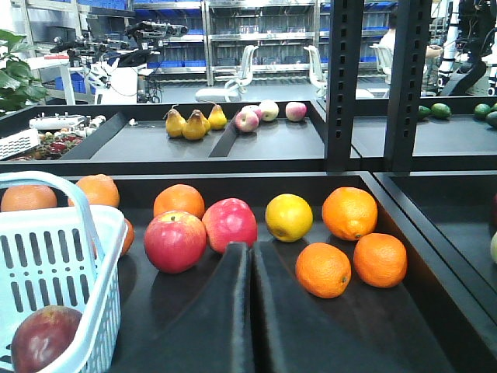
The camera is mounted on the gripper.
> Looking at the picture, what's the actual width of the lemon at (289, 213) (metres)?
~0.083 m
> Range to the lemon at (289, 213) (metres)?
~0.655 m
